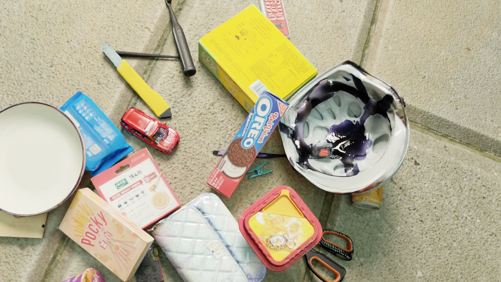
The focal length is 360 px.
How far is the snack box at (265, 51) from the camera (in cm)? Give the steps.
Endpoints: (219, 25), (288, 99)
Actual size: about 21.3 cm
Apparent size = sqrt((288 - 219)^2 + (99 - 25)^2) = 101 px
Distance from the camera = focal length * actual size / apparent size = 360 * 21.3 / 101 = 75.9 cm
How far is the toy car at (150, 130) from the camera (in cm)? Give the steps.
Endpoints: (123, 114), (177, 146)
Actual size: about 12.2 cm
Apparent size = sqrt((177 - 123)^2 + (146 - 114)^2) = 63 px
Distance from the camera = focal length * actual size / apparent size = 360 * 12.2 / 63 = 69.7 cm
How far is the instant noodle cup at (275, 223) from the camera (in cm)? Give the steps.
Endpoints: (258, 199), (302, 256)
Actual size: about 12.7 cm
Apparent size = sqrt((302 - 258)^2 + (256 - 199)^2) = 72 px
Distance from the camera = focal length * actual size / apparent size = 360 * 12.7 / 72 = 63.5 cm
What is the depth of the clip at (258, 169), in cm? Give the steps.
Endpoints: (246, 173), (269, 162)
Actual size: about 5.1 cm
Apparent size = sqrt((269 - 246)^2 + (173 - 162)^2) = 25 px
Distance from the camera = focal length * actual size / apparent size = 360 * 5.1 / 25 = 73.4 cm
